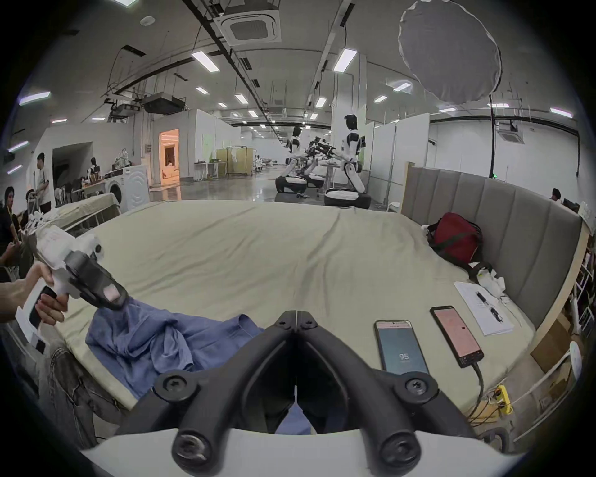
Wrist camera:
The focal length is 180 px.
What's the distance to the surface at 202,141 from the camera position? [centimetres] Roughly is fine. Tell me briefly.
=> Estimated at 575 centimeters.
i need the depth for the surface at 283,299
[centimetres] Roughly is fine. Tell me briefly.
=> Roughly 34 centimeters.
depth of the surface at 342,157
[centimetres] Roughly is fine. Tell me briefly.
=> Estimated at 225 centimeters.
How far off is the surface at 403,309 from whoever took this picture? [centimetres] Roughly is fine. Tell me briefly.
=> Depth: 31 centimeters.
